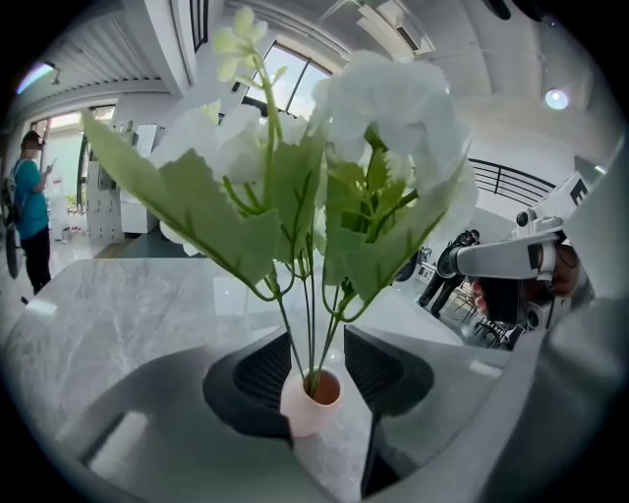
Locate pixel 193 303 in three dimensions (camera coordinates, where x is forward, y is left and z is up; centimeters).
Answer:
(26.7, 27.8, -11.4)

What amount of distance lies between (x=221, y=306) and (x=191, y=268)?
0.180 metres

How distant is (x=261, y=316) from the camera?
310mm

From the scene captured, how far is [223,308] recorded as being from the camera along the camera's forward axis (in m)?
0.290

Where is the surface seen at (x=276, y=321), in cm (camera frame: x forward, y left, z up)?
(31.1, 9.0, -15.6)

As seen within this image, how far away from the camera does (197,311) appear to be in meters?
0.254

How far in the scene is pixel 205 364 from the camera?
170mm

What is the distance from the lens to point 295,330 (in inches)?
12.23

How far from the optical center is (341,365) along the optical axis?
24.8cm

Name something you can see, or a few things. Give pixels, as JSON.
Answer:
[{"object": "vase", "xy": [312, 404]}]

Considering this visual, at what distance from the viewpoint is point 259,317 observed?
30.6 centimetres

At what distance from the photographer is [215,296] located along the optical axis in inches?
12.29

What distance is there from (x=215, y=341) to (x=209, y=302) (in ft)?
0.355

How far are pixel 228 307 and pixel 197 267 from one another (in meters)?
0.193
